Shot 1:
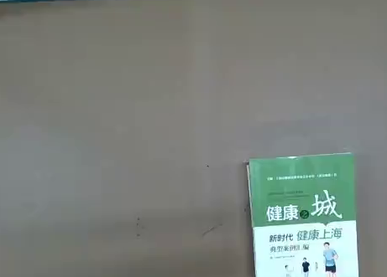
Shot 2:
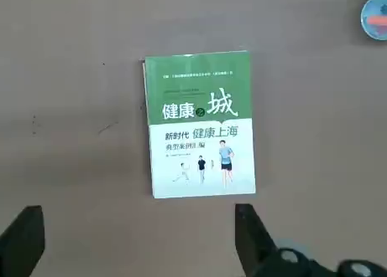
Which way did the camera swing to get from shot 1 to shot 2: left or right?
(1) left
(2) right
2
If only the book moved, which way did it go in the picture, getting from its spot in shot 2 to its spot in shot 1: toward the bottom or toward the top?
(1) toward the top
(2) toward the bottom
2
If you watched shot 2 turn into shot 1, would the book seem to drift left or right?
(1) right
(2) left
1
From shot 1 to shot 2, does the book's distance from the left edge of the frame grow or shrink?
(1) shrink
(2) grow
1
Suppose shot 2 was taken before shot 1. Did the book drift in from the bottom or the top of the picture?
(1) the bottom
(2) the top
2
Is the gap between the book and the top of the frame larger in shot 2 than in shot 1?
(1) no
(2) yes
1
